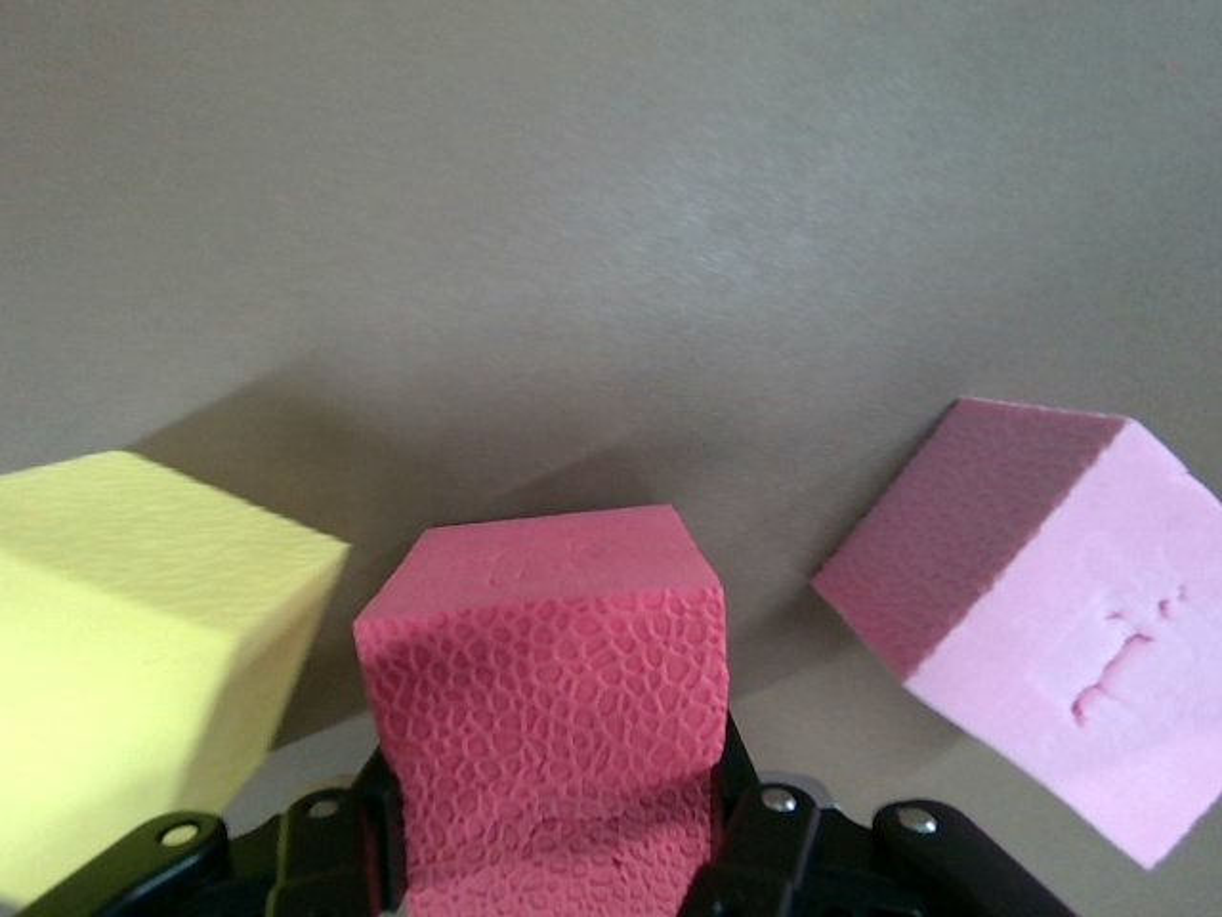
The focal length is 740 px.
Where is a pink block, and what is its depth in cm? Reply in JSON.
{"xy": [545, 654], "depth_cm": 12.1}
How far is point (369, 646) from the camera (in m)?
0.119
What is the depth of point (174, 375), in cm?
17.2
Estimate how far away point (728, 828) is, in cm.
10.5
